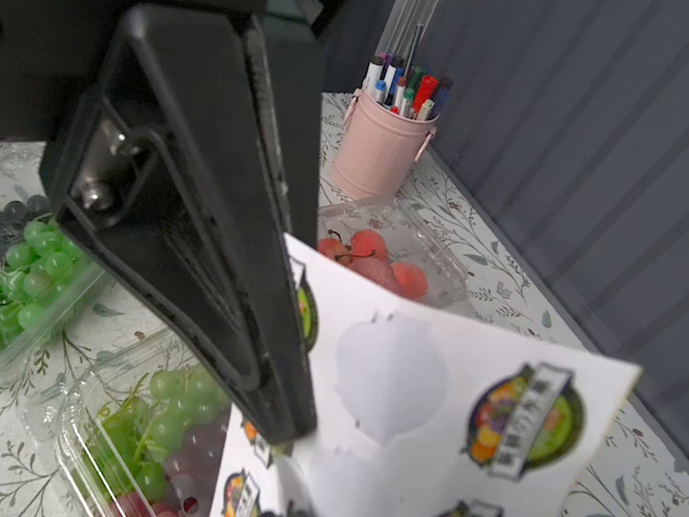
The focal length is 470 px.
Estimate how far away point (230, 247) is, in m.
0.09
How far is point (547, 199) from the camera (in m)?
0.61
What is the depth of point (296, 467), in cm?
10.0
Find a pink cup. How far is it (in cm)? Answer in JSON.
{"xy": [387, 140], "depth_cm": 53.1}
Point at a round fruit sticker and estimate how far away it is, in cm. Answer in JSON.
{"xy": [527, 417], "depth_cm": 7.9}
